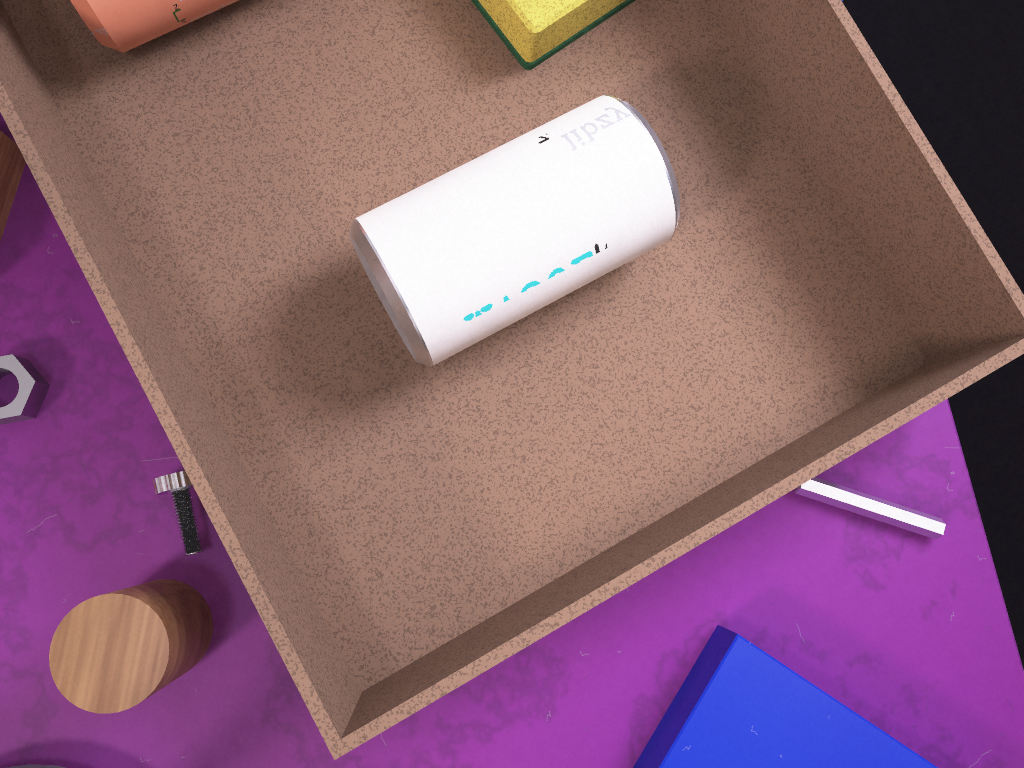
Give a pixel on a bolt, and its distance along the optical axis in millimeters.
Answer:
(182, 507), 350 millimeters

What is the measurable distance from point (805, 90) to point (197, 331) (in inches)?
11.23

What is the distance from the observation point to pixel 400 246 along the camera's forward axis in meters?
0.315

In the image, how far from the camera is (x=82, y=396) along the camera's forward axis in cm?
36.6

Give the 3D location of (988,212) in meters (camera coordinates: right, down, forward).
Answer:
(0.409, -0.147, 0.735)

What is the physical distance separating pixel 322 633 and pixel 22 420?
0.157 m

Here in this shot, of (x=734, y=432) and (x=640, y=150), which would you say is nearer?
(x=640, y=150)

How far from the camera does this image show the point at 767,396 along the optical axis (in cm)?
38.5

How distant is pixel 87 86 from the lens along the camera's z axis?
0.381m

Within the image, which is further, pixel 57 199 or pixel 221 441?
pixel 221 441

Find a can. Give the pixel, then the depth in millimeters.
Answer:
(518, 227), 320 millimeters

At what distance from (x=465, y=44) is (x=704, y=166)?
0.125 metres

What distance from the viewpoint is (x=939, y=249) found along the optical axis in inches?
13.66

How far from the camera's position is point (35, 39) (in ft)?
1.255

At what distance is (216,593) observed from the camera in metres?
0.359

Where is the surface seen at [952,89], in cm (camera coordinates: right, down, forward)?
(38.5, -25.8, 74.9)

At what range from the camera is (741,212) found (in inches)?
15.61

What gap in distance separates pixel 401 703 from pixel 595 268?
0.177m

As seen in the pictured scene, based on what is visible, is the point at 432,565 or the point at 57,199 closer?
the point at 57,199
